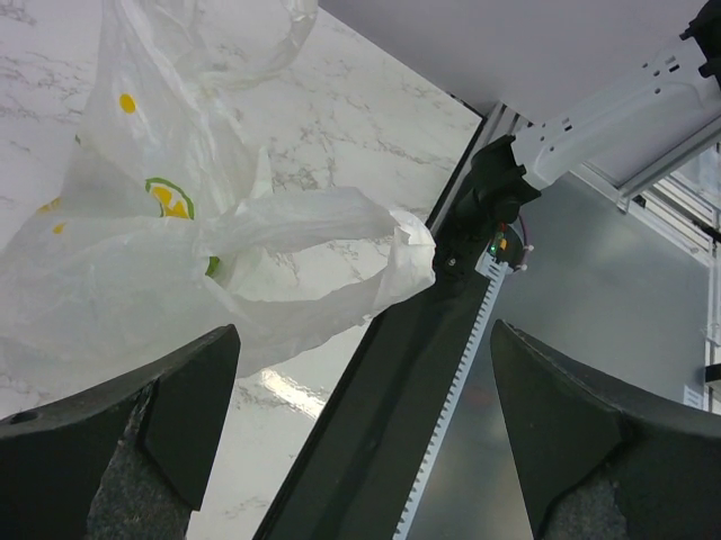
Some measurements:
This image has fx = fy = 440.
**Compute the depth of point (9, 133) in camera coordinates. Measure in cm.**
about 49.0 cm

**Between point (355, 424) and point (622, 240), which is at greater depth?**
point (622, 240)

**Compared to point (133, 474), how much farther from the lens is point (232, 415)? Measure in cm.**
about 36.6 cm

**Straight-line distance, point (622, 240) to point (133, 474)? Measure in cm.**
about 86.4 cm

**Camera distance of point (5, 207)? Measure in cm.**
about 45.6 cm

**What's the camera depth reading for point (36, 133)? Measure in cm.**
about 50.0 cm

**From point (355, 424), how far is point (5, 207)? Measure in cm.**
about 43.6 cm

